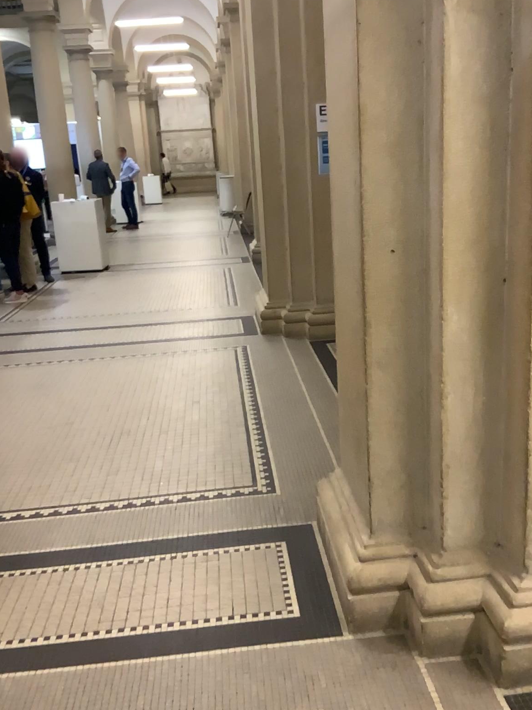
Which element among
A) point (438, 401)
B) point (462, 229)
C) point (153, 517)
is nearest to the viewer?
point (462, 229)

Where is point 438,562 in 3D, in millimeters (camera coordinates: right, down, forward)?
(525, 631, 2225)

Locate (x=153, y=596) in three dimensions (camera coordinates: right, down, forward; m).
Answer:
(-0.39, 0.84, 2.58)

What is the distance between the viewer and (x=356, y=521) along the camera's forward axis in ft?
8.06

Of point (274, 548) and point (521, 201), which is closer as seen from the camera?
point (521, 201)

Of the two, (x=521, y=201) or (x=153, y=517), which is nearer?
(x=521, y=201)

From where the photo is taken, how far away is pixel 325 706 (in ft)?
6.58

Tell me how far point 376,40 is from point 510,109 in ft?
1.35

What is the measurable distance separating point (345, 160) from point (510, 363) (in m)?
0.76

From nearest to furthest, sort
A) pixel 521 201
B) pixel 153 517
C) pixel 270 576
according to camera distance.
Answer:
pixel 521 201, pixel 270 576, pixel 153 517

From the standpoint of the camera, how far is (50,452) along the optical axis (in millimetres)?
3965

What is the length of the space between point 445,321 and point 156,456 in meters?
2.17

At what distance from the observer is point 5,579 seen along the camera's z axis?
9.06 feet

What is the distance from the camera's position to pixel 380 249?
6.86 ft

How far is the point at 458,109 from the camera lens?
1867mm

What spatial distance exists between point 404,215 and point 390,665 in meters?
1.31

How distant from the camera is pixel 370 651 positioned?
7.27ft

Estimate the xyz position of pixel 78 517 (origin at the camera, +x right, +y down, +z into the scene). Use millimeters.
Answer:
(-817, 708, 3220)

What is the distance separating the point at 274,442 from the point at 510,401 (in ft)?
6.51

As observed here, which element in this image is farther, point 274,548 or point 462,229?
point 274,548

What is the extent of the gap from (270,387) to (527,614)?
2.88 metres

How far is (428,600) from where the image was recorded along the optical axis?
2171 millimetres

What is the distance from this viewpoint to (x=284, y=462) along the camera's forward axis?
359 centimetres
